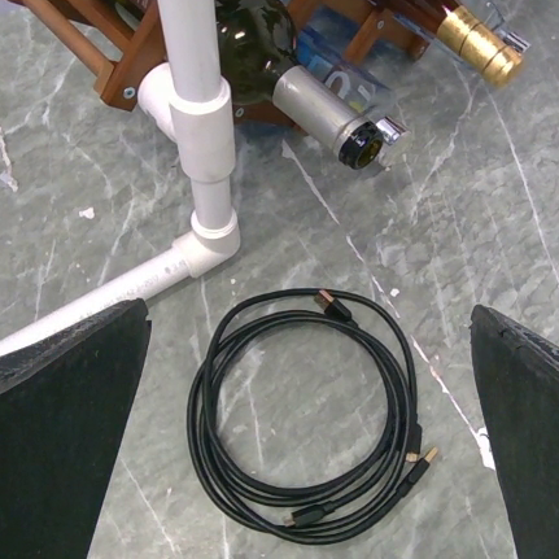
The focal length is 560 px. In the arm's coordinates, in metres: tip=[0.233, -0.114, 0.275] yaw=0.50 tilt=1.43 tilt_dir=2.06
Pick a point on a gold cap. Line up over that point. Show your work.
Gold cap: at (463, 33)
Going straight down, the gripper lands at: (289, 480)
Error right in the image ≈ 0.111 m
Error up in the image ≈ 0.286 m
Image right, in the arm's axes = (cos(yaw), sin(yaw)) = (cos(0.50), sin(0.50)) = (0.878, 0.479)
Image up, in the arm's axes = (-sin(yaw), cos(yaw)) = (-0.479, 0.878)
Move = error right × image right + error up × image up = 0.111 × (0.878, 0.479) + 0.286 × (-0.479, 0.878) = (-0.040, 0.304) m
New position = tip + move = (0.233, -0.114) + (-0.040, 0.304) = (0.193, 0.190) m
Length of the move = √((-0.040)² + 0.304²) = 0.307 m
Lined up already (within 0.02 m)? 0.307 ≥ 0.02, so no
